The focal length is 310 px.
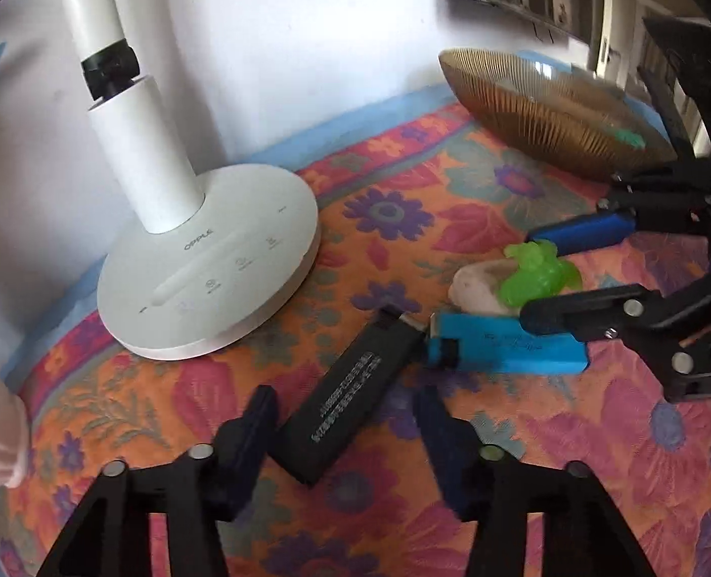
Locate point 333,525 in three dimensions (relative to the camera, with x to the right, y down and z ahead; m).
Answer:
(-0.008, 0.088, 0.091)

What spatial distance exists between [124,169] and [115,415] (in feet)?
0.454

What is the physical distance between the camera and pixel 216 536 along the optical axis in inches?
1.73

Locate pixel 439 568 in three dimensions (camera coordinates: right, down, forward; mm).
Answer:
(33, 102, 77)

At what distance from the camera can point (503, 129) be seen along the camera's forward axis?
0.211 metres

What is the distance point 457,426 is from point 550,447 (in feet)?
0.195

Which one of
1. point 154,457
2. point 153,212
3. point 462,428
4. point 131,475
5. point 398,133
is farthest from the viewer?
point 398,133

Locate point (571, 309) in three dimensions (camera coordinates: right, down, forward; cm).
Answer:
(8.0, 0.6, 9.5)

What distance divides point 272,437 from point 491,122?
0.886 ft

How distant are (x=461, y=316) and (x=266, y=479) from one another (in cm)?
10.7

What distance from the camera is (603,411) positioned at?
4.15 inches

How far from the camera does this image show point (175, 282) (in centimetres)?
15.0

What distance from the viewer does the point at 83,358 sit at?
13.5 cm

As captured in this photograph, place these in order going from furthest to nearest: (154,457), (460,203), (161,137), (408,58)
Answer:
(408,58) > (460,203) > (161,137) > (154,457)

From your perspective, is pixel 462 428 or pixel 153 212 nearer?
pixel 462 428

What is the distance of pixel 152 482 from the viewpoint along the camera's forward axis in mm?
56

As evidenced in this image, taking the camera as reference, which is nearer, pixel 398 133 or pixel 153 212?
pixel 153 212

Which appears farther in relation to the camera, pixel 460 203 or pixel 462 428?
pixel 460 203

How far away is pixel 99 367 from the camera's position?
0.132m

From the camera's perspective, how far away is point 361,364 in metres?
0.120

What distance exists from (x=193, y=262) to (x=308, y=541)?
0.493 ft

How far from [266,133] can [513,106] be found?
23.1 cm

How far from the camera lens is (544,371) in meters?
0.117
